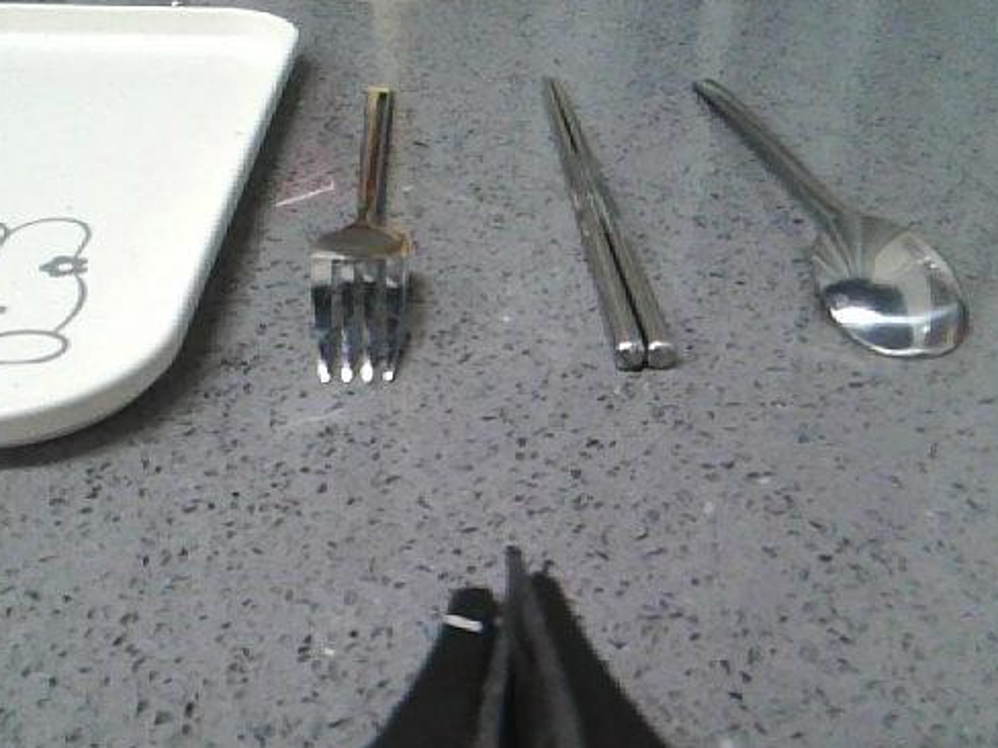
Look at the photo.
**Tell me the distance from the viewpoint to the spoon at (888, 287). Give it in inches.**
10.2

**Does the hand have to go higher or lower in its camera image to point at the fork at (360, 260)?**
up

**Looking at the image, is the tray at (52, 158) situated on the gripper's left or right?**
left

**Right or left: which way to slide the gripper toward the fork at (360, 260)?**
left

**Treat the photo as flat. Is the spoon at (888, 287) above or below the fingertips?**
above

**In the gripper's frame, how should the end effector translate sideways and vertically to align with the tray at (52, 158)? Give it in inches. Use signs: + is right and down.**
(-5.6, -1.0)

